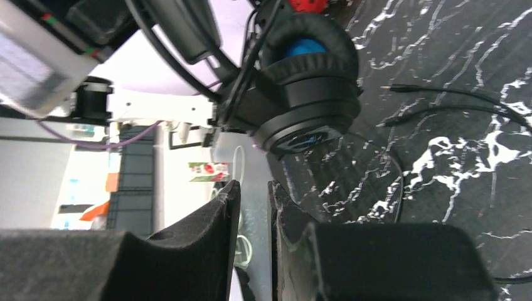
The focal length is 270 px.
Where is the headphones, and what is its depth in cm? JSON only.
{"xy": [296, 112], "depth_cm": 19.7}
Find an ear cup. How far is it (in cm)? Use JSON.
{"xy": [313, 26], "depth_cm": 24.8}
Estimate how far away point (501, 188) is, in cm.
22.5
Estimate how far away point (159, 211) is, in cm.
235.2
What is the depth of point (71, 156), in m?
2.570
